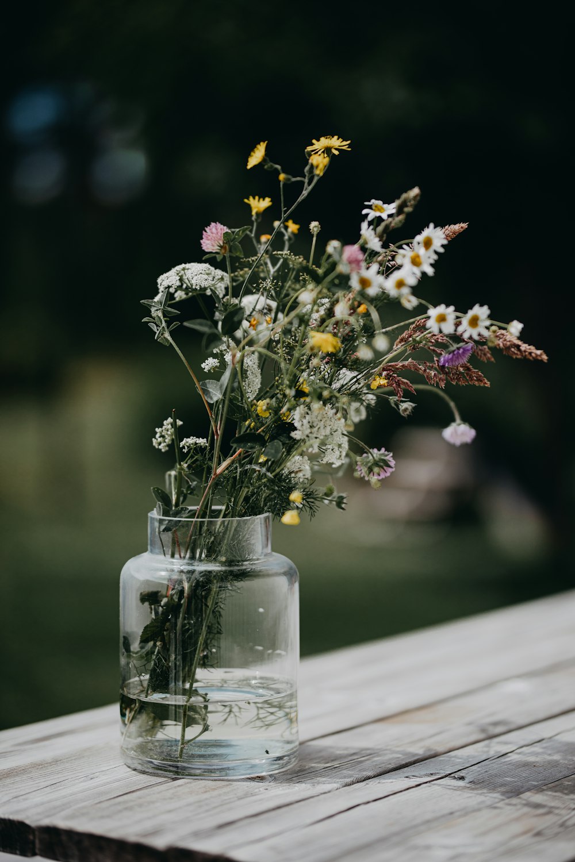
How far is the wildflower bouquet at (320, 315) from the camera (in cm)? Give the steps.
Edge pixels: (147, 322), (523, 325)
Actual size ≈ 23.6 cm
Apparent size = sqrt((523 - 147)^2 + (325 - 322)^2) = 376 px
Focal length ≈ 2020 px
Depth = focal length * actual size / apparent size = 2020 * 23.6 / 376 = 126.8 cm
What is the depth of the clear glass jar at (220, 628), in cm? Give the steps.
Edge pixels: (209, 518), (209, 778)
Actual size ≈ 16.4 cm
Apparent size = 778 - 518 = 260 px
Depth = focal length * actual size / apparent size = 2020 * 16.4 / 260 = 127.4 cm
